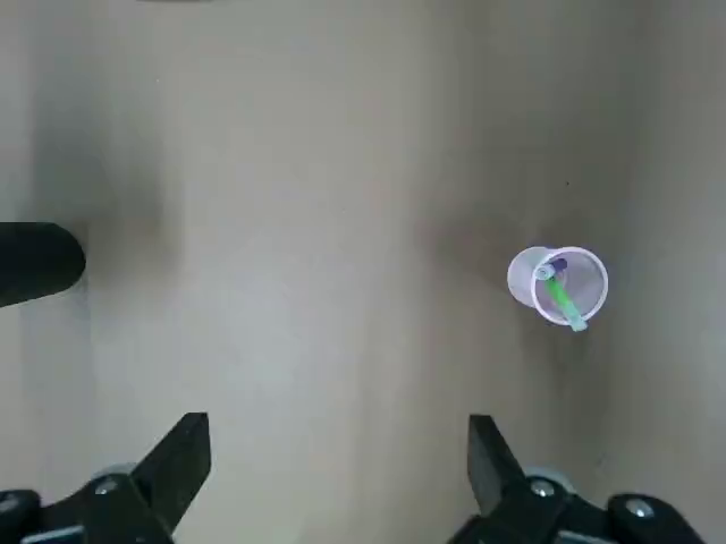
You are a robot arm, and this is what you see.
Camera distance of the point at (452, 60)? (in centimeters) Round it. The point at (452, 60) sits about 56 centimeters away.
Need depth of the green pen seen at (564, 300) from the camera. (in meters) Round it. Looks like 0.51 meters.
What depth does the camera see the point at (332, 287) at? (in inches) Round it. Around 24 inches.
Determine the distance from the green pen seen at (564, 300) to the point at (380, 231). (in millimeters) My estimate is 243 millimeters.
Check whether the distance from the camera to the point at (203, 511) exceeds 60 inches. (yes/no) no
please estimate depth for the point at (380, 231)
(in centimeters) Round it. It's roughly 59 centimeters from the lens.
